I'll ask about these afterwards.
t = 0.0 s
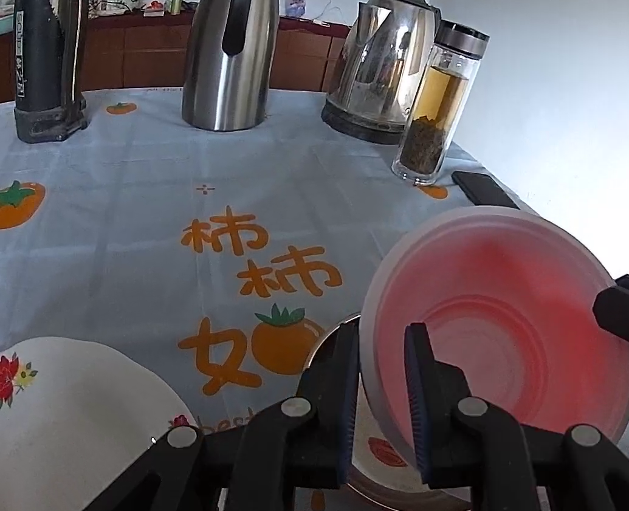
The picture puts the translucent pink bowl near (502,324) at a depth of 160 mm.
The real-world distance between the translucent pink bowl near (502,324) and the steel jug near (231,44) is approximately 418 mm.
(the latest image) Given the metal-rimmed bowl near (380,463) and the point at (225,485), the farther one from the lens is the metal-rimmed bowl near (380,463).
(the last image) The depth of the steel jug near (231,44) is 393 mm.
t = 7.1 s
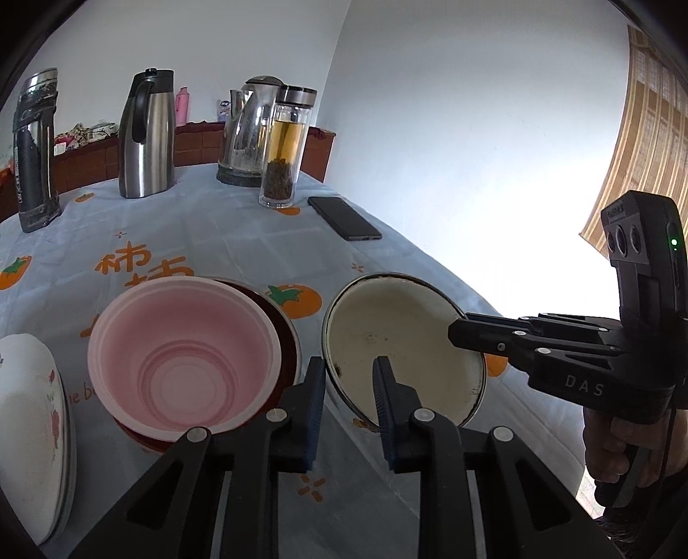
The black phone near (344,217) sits 447 mm from the camera.
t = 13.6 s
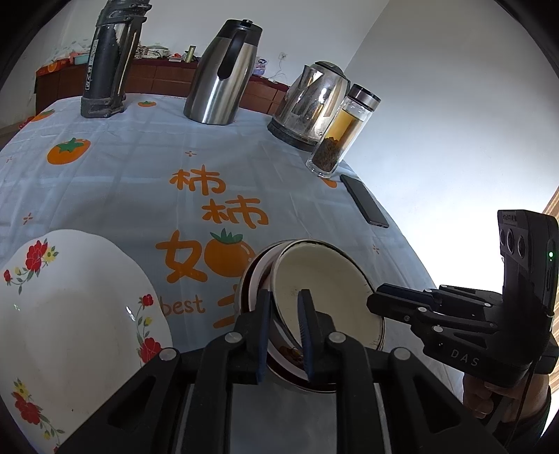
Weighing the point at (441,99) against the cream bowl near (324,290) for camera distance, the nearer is the cream bowl near (324,290).
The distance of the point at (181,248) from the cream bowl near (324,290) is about 142 mm.
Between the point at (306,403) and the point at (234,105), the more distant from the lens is the point at (234,105).
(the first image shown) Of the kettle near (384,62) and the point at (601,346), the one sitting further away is the kettle near (384,62).
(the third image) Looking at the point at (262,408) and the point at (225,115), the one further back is the point at (225,115).
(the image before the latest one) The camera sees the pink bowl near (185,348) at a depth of 166 mm.
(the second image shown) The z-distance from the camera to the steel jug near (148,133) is 304 mm.
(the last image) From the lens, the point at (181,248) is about 198 mm away.
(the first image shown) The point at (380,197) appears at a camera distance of 430 mm.
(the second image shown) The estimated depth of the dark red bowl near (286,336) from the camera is 155 mm.
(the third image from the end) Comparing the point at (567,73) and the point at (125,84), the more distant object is the point at (125,84).
